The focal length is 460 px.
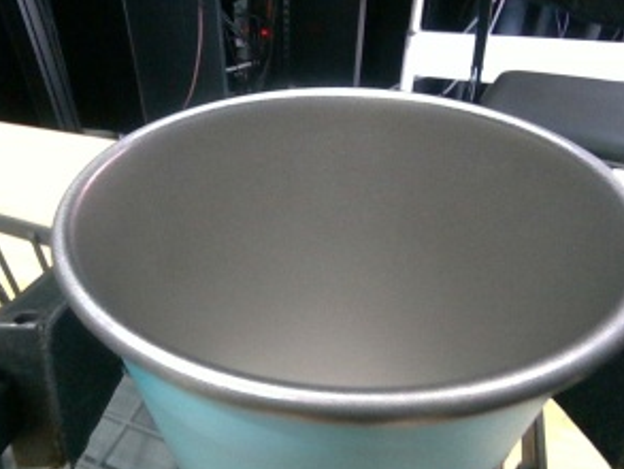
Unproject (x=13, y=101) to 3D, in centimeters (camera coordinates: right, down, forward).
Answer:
(-87.1, -39.0, 127.9)

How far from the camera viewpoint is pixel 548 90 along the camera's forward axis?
104.4cm

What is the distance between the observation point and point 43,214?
1.162ft

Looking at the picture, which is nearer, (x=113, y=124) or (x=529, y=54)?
(x=113, y=124)

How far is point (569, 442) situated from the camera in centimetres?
22.3

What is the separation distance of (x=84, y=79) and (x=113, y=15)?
25.9 cm

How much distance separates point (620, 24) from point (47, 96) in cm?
135.7

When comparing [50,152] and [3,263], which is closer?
[3,263]

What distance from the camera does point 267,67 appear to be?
74.71 inches

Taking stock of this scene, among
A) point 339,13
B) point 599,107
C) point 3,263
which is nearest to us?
point 3,263

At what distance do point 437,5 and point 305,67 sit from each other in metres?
0.534

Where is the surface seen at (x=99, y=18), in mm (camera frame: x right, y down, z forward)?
(-593, -602, 1238)

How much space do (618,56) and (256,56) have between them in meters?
1.225

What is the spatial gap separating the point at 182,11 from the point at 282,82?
759 millimetres

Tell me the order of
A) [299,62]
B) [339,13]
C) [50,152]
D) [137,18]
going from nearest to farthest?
[50,152], [137,18], [339,13], [299,62]

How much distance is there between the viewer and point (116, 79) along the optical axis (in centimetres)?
133.0

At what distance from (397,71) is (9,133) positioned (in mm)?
1680

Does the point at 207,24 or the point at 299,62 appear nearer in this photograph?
the point at 207,24

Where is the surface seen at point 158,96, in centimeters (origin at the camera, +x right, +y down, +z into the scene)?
(-46.5, -41.6, 136.5)

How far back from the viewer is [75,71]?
137.0 cm

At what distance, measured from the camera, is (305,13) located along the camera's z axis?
172.6cm

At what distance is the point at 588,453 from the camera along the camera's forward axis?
8.65 inches

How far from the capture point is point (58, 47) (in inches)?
49.75
